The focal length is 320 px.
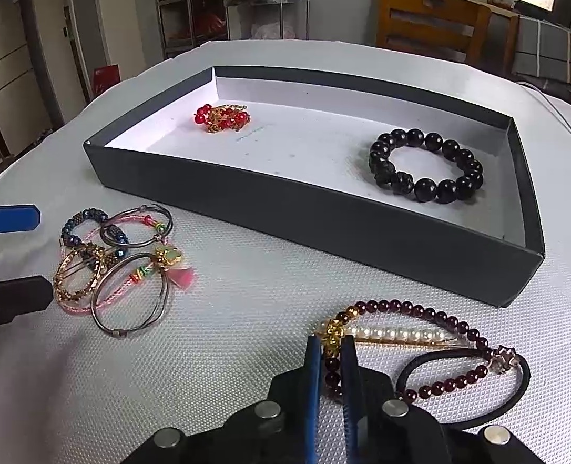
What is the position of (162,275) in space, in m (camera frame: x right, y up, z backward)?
(-0.064, -0.021, -0.158)

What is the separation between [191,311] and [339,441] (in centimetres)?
8.8

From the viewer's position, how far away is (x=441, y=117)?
0.24 metres

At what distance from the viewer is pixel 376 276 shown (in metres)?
0.15

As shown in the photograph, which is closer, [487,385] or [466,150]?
[487,385]

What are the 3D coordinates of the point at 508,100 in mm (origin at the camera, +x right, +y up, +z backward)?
(303, 199, -350)

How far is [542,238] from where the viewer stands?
107mm

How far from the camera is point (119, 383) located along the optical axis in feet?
0.40

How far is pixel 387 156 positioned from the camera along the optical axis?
21.4 cm

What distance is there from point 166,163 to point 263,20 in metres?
1.26

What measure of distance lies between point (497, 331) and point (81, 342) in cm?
20.7

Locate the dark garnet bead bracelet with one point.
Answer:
[415, 313]

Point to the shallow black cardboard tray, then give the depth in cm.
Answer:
(309, 219), 15.2 cm

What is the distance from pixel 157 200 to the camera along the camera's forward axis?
20.6cm

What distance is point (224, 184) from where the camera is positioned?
0.16 meters

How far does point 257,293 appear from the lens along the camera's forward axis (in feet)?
0.49

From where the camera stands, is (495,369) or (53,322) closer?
(495,369)

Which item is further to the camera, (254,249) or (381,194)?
(381,194)

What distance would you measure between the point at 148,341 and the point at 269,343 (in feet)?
0.19
